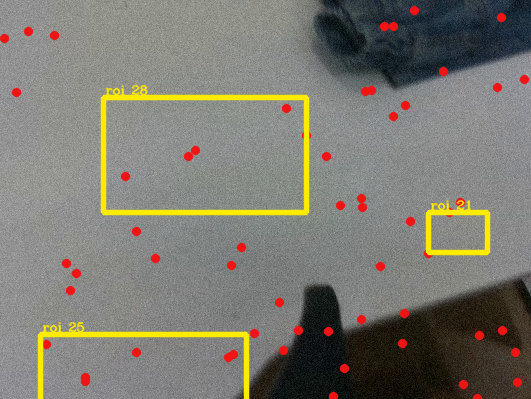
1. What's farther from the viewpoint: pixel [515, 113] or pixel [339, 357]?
pixel [515, 113]
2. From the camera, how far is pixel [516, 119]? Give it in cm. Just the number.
45.5
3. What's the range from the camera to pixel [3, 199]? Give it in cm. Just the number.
40.8
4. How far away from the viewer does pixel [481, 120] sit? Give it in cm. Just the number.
45.3
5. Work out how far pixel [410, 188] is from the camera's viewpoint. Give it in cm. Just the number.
40.9
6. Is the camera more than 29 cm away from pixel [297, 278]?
Yep
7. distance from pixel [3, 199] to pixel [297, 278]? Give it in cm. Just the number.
24.2
